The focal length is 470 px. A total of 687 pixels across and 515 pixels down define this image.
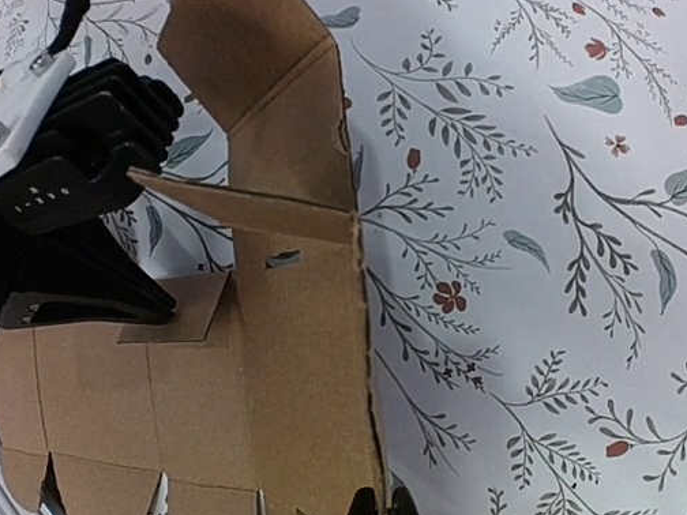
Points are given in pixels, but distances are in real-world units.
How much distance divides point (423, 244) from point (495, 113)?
6.8 centimetres

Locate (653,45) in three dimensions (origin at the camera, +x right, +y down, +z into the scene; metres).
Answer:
(0.149, -0.105, 0.175)

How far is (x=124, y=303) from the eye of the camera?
17.1cm

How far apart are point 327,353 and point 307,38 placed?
11.5 centimetres

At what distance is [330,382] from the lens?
0.15 metres

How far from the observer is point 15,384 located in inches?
9.62

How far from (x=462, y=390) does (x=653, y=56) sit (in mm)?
183

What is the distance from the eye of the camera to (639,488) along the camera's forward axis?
0.16m

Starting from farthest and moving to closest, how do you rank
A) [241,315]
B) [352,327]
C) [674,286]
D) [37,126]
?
1. [241,315]
2. [674,286]
3. [352,327]
4. [37,126]

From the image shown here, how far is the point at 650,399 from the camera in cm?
16.3

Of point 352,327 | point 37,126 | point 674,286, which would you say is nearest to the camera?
point 37,126

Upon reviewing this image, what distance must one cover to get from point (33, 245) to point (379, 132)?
0.15 meters

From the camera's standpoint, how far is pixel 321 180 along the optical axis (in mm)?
162

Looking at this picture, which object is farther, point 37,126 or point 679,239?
point 679,239

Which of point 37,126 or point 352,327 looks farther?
point 352,327

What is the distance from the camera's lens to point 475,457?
182 millimetres

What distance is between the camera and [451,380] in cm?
18.8

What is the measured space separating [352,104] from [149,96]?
12.8 centimetres

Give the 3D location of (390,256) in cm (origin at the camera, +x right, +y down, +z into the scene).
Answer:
(2.0, 0.0, 20.0)

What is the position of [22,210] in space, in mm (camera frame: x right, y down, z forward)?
(-82, -12, 99)

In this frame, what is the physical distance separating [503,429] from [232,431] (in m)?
0.13

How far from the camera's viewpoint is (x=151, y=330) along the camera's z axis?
0.21 metres

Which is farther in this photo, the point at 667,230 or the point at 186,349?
the point at 186,349
